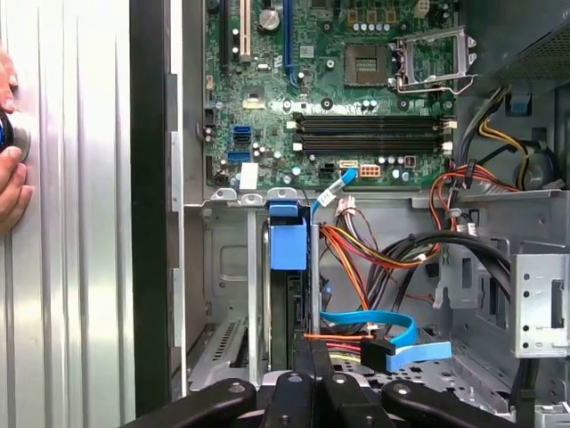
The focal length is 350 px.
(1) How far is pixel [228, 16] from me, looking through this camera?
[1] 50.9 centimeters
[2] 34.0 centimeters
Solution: [2]
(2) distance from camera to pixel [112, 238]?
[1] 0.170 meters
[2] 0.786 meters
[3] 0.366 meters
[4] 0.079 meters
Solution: [3]
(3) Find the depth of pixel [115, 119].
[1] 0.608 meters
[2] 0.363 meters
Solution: [2]
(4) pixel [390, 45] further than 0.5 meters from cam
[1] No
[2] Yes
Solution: [1]
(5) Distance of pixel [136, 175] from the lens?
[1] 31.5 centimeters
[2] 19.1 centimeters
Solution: [2]
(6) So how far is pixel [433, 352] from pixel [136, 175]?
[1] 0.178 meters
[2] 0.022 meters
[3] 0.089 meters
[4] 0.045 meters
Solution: [1]
